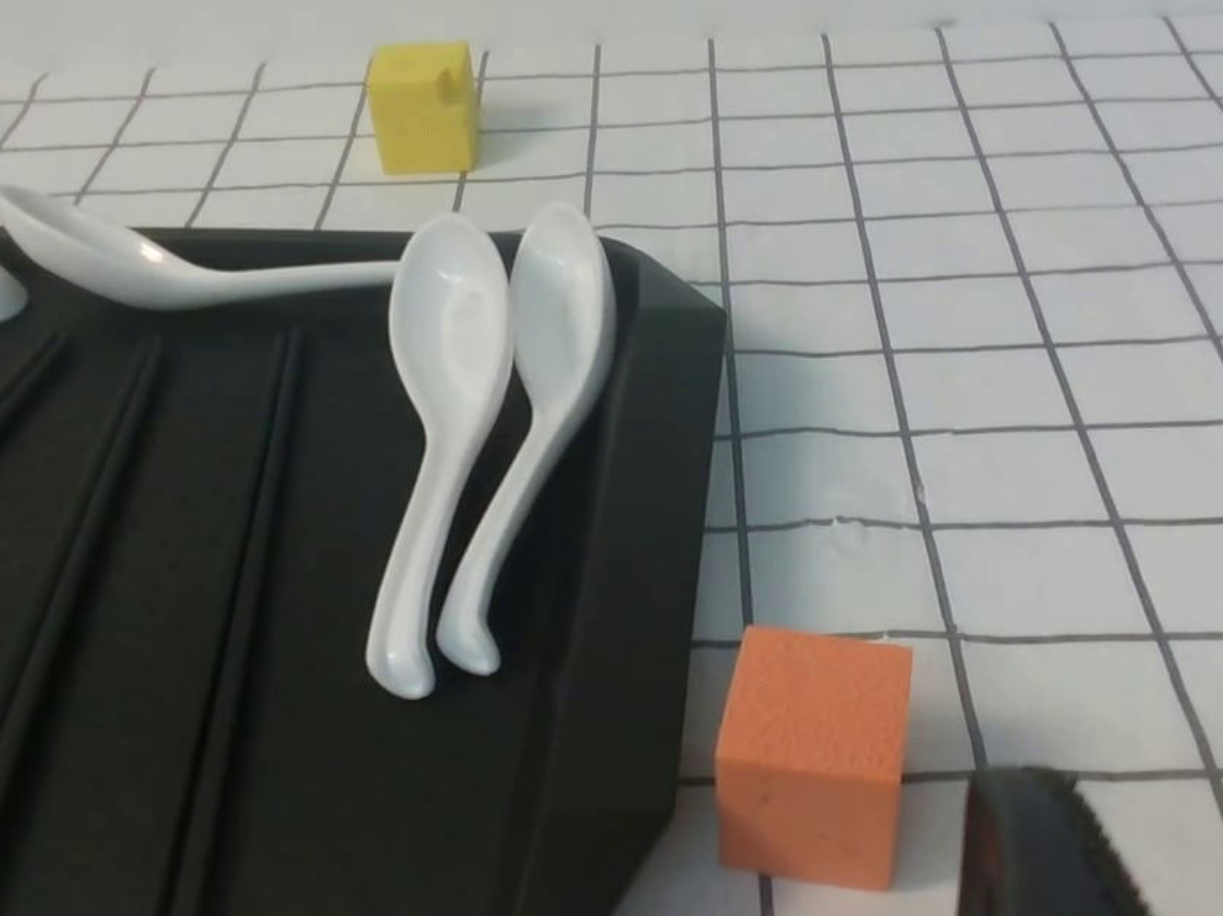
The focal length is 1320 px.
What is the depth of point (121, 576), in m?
0.349
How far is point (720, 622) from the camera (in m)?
0.331
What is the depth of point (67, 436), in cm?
39.4
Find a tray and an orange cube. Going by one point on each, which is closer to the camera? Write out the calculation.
Tray: at (620, 584), depth ≈ 30.3 cm
Orange cube: at (812, 751), depth ≈ 25.0 cm
Compare the depths: 25.0 < 30.3
Closer: orange cube
